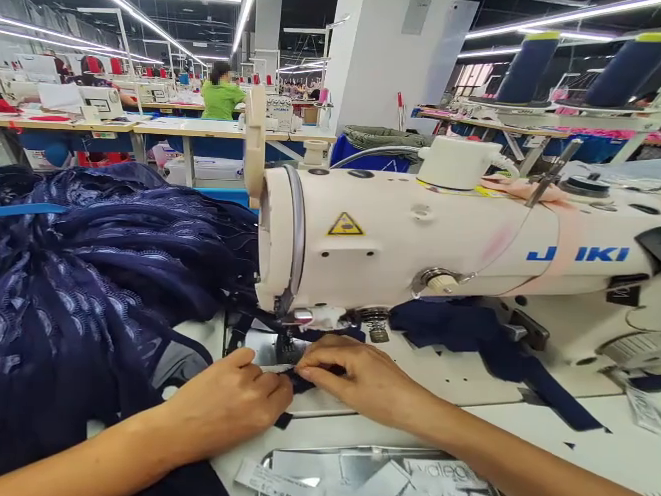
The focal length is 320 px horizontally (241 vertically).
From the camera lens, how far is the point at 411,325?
386 mm

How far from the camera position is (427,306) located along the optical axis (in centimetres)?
39.6

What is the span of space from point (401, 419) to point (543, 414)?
0.18 metres

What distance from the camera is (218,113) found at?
2.51 metres

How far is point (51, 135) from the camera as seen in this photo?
5.016 ft

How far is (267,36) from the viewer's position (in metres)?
6.95

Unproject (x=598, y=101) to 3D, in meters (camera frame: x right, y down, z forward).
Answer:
(0.384, -0.286, 0.523)

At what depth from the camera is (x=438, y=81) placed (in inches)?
103.53

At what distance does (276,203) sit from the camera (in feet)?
0.57

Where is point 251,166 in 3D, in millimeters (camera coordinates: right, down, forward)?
(-57, -76, 213)

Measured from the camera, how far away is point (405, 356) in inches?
14.40

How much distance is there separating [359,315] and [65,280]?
0.25m

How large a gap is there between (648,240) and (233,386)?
0.991ft

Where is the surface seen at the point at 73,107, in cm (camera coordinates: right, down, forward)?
(-137.9, -100.5, 146.0)

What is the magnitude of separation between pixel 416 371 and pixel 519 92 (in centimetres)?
51.7

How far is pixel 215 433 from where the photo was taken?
210mm
